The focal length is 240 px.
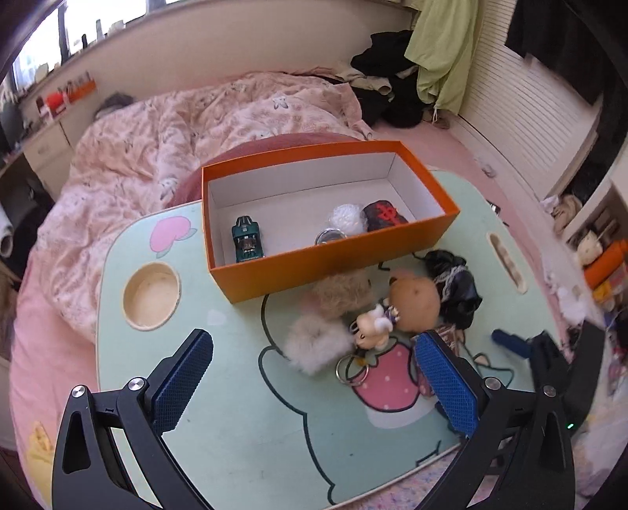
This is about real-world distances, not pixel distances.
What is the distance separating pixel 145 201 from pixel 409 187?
54.2cm

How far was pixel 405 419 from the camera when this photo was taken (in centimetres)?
17.8

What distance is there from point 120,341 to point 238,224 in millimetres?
192

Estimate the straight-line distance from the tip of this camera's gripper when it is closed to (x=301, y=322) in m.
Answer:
0.06

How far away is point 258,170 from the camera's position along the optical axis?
261mm

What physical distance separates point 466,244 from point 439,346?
0.860 feet

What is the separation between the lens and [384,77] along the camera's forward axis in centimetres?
72.5

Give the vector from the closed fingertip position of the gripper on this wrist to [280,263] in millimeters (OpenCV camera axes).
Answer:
(-25, -34, 57)

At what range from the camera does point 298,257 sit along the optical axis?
0.19m

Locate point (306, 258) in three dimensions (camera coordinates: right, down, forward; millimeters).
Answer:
(-5, -3, 193)

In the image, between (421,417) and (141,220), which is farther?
(141,220)

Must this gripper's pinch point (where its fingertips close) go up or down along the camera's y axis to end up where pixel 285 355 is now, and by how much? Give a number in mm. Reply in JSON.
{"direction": "down", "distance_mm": 49}

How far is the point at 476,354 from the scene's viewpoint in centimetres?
20.9

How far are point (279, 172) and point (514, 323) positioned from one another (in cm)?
36.6

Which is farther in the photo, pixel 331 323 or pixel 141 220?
pixel 141 220

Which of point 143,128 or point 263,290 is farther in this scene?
point 143,128

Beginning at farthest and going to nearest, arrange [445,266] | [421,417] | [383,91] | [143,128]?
[383,91]
[143,128]
[445,266]
[421,417]

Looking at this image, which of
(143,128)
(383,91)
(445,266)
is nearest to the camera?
(445,266)

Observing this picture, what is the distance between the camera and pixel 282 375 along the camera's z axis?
0.644ft

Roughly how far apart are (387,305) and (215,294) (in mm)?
171

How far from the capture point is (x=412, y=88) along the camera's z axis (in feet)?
2.34

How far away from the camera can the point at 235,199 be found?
0.28m

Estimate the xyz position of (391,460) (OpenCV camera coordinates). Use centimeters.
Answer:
(7.3, 18.3, 15.7)

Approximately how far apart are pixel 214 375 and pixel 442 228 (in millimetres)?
279

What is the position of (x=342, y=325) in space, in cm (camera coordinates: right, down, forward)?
(2.6, 5.4, 20.2)

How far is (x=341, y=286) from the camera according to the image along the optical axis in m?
0.20

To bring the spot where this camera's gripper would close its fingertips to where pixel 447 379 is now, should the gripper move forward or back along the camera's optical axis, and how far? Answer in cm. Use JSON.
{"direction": "back", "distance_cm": 5.4}
